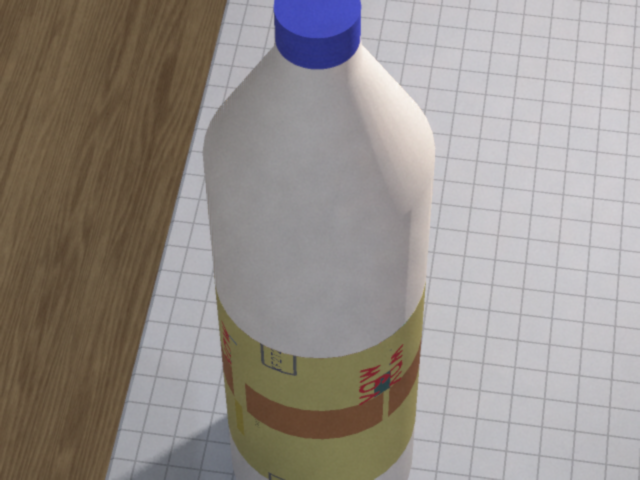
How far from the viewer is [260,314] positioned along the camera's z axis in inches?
26.93

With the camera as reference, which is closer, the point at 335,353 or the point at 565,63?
the point at 335,353

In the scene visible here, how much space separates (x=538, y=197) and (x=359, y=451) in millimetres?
231

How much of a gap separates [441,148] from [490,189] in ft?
0.125

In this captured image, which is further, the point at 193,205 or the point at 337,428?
the point at 193,205

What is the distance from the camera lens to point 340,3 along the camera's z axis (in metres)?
0.597

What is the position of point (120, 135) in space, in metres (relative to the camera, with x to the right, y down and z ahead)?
(-0.217, -0.114, 1.902)

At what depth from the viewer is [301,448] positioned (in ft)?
2.488

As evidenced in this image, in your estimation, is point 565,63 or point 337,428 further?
point 565,63

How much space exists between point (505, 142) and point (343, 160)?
1.159ft

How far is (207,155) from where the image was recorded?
0.655 m

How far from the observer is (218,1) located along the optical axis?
2018 millimetres

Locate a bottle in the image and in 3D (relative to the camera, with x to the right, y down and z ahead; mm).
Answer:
[320, 253], at (0, 5, 639)

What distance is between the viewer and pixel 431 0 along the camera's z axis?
3.361 ft

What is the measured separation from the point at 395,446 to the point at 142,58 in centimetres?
124.0

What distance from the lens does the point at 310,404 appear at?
0.727 metres

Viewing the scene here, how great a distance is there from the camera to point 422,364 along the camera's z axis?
877mm

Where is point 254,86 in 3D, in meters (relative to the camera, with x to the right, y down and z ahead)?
(-0.024, -0.055, 0.627)
